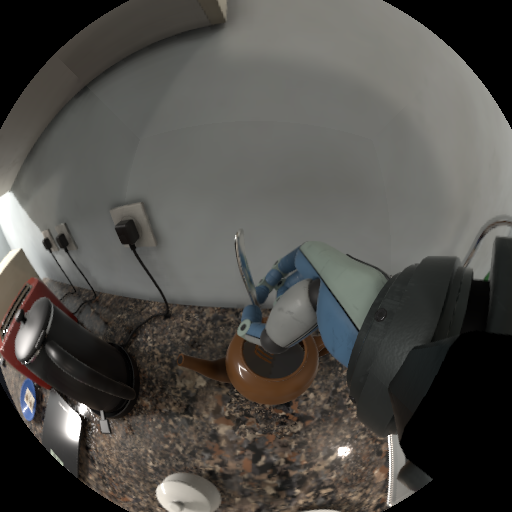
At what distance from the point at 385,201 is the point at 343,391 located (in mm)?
333

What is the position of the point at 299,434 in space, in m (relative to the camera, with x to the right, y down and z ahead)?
(0.070, 0.288, 0.163)

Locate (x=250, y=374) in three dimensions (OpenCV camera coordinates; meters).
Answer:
(-0.007, 0.140, 0.171)

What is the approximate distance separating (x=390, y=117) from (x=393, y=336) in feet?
0.90

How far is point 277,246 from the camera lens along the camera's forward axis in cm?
27.0

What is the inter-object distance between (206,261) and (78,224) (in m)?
0.34

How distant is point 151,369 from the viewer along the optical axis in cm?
24.9

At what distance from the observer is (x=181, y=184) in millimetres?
208

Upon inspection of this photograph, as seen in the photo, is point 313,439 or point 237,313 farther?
point 237,313

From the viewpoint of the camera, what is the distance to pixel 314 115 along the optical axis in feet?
0.48

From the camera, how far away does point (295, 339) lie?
3.07 inches

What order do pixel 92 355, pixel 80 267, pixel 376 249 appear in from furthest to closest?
pixel 80 267
pixel 376 249
pixel 92 355

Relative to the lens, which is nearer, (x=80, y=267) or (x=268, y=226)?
(x=268, y=226)

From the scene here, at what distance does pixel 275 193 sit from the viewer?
0.710 feet

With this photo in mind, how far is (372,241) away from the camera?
255 millimetres

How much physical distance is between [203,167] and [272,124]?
102 millimetres

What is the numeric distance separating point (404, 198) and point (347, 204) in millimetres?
116

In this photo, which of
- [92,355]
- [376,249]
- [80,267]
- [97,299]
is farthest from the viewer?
[97,299]

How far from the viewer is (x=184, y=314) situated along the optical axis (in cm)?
36.2

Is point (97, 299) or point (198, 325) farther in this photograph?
point (97, 299)

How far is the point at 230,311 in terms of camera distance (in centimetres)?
37.1

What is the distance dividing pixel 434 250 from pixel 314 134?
0.40m

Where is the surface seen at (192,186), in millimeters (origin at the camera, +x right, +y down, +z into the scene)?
(-87, -95, 211)
